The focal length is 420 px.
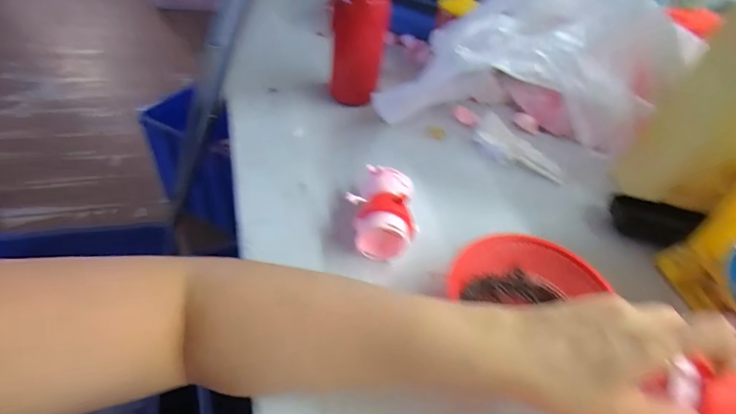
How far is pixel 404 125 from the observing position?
1.814ft

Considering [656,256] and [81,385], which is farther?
[656,256]

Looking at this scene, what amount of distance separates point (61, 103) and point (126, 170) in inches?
24.96

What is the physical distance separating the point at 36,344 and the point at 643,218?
0.53 metres

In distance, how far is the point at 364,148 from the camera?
53.4 cm

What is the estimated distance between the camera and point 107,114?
1.89 metres

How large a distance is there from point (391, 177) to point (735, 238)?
12.10 inches

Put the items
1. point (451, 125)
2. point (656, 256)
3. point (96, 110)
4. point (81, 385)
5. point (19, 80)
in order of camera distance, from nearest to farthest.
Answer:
point (81, 385)
point (656, 256)
point (451, 125)
point (96, 110)
point (19, 80)

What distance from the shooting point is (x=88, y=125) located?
187.5cm

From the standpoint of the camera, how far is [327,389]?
28.2 cm

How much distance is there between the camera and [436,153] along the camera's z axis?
54.0 cm

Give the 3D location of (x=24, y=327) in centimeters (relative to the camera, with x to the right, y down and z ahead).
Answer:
(-16.9, 5.9, 21.1)

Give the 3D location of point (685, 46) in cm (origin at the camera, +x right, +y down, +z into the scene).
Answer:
(33.6, -16.9, 43.5)

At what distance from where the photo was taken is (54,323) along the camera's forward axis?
22.1 centimetres

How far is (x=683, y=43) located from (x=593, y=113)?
107mm

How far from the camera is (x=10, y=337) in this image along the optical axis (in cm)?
20.6

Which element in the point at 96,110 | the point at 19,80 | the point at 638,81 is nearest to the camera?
the point at 638,81

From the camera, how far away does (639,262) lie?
433 millimetres

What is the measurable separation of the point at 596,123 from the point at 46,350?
0.53m

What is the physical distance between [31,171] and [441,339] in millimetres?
1929

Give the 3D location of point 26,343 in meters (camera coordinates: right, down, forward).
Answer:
(-0.167, 0.067, 0.210)

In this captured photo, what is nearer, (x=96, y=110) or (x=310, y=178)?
(x=310, y=178)

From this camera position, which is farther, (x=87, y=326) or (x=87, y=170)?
(x=87, y=170)
